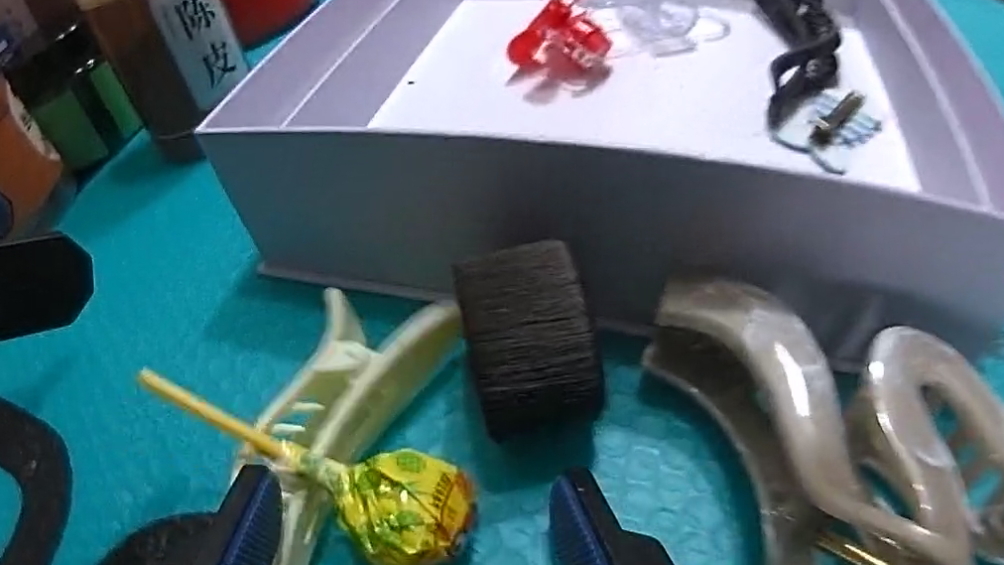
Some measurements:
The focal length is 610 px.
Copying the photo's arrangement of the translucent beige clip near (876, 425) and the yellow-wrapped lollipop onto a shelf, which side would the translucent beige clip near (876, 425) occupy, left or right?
right
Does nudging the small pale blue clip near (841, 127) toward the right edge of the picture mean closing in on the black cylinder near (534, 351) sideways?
no
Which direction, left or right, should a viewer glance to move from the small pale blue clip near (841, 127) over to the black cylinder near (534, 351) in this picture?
left
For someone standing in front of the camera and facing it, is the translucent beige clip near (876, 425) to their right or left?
left
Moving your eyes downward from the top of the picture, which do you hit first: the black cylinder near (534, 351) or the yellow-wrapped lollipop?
the black cylinder
